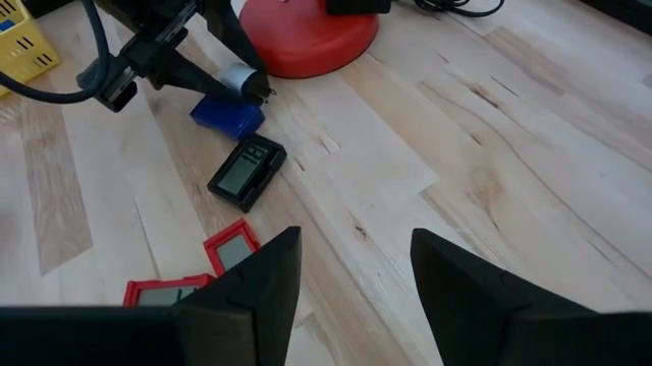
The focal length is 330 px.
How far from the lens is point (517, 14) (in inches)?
12.53

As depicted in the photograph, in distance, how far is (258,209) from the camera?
265 millimetres

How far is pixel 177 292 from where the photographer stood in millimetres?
231

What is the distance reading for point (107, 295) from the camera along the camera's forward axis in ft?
0.825

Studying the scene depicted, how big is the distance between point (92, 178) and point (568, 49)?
1.471 feet

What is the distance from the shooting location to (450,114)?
277 millimetres

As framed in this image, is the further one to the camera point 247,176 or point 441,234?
point 247,176

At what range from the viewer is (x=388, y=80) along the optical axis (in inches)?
12.04

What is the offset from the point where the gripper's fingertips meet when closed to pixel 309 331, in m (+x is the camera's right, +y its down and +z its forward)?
(-0.022, 0.077, 0.107)

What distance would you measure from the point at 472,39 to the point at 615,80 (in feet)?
0.393

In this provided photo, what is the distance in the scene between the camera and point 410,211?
24.3 centimetres

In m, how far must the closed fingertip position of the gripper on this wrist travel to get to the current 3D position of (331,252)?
0.133

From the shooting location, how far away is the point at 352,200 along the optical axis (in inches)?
10.04

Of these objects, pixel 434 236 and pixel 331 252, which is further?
pixel 331 252

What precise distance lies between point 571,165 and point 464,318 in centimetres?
22.7

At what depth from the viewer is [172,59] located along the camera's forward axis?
0.849 ft

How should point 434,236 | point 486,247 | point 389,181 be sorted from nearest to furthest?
1. point 434,236
2. point 486,247
3. point 389,181

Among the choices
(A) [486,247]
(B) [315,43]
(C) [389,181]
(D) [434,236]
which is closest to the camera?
(D) [434,236]

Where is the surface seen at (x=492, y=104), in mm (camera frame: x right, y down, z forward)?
(138, -68, 275)

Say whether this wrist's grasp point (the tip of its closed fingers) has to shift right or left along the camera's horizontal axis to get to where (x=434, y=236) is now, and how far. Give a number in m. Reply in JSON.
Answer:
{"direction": "right", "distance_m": 0.021}

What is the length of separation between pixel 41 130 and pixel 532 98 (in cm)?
48.3

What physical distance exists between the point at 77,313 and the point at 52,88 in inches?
18.62

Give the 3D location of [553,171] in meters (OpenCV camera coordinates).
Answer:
(0.165, -0.010, 0.240)

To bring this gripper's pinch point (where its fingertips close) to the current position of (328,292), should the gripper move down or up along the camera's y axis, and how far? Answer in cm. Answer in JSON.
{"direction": "down", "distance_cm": 5.4}

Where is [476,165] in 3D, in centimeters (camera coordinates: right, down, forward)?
(11.4, -1.6, 25.2)

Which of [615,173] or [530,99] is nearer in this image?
[615,173]

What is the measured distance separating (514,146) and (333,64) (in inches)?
6.85
